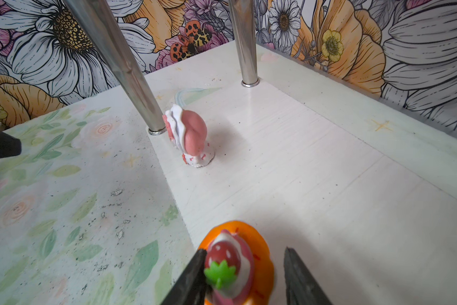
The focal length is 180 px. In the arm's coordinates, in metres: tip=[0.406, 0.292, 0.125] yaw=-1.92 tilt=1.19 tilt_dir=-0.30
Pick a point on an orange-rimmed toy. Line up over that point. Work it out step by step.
Orange-rimmed toy: pixel (262, 286)
Spot straight below the gripper: (243, 259)
Gap right in the image ≈ 0.009 m
Gap up in the image ≈ -0.010 m
Image right, in the arm's axes = (cos(yaw), sin(yaw)) = (cos(-1.92), sin(-1.92)) = (-0.342, -0.940)
Image up, in the arm's axes = (-sin(yaw), cos(yaw)) = (0.940, -0.342)
Move = gap right × image right + gap up × image up = 0.009 × (-0.342, -0.940) + (-0.010) × (0.940, -0.342) = (-0.012, -0.005) m
New position = tip + move = (0.406, 0.292) + (-0.012, -0.005) = (0.394, 0.287) m
Length of the move = √((-0.012)² + (-0.005)²) = 0.013 m
Already lined up (within 0.02 m)? 0.013 < 0.02, so yes
